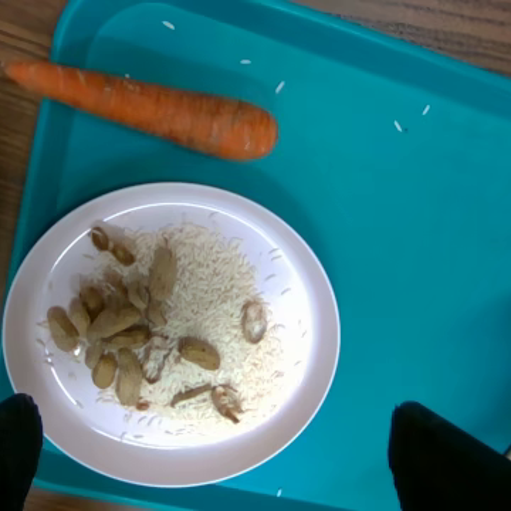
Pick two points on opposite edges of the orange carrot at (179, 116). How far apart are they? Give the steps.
Actual span: about 13.0 cm
Opposite edges: (4, 72), (275, 140)
Span in the image = sqrt((275 - 4)^2 + (140 - 72)^2) = 279 px
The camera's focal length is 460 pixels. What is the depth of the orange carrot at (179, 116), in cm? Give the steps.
Distance = focal length * actual span / span in the image = 460 * 13.0 / 279 = 21.4 cm
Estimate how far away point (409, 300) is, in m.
0.280
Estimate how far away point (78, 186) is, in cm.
24.8
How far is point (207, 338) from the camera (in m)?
0.262
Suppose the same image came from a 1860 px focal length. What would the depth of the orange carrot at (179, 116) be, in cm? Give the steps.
Distance = focal length * actual span / span in the image = 1860 * 13.0 / 279 = 86.7 cm
